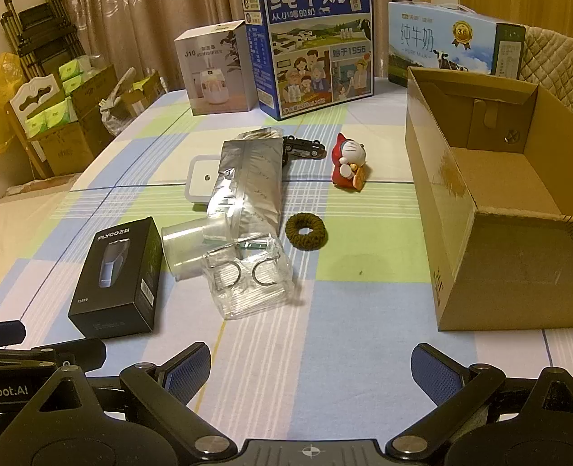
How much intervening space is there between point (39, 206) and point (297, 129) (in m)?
1.177

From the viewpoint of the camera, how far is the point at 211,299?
0.322m

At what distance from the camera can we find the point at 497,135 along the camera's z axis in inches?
17.28

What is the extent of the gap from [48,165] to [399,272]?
62.98 inches

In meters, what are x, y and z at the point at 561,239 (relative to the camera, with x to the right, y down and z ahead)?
(0.180, 0.000, 0.169)

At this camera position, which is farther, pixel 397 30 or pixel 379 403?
pixel 397 30

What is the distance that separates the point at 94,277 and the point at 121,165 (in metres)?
0.349

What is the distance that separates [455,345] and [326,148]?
1.165ft

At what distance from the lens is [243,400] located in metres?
0.239

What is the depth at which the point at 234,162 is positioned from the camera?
0.408m

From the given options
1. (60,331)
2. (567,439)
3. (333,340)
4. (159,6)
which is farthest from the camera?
(159,6)

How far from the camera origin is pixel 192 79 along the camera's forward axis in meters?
0.632

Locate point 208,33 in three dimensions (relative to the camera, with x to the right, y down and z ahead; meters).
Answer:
(-0.154, -0.386, 0.557)

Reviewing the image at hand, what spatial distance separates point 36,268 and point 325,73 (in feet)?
1.934

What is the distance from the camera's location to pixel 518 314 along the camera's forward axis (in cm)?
22.6

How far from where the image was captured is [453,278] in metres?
0.219

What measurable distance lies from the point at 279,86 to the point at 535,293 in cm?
51.1

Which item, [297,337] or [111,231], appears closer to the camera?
[297,337]

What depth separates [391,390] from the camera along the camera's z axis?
0.228m

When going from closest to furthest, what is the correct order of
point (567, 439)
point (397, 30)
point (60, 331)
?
1. point (567, 439)
2. point (60, 331)
3. point (397, 30)

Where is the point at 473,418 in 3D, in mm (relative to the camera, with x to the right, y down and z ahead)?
(42, 41, 59)

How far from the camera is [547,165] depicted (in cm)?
37.3

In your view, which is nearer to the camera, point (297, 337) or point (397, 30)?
point (297, 337)
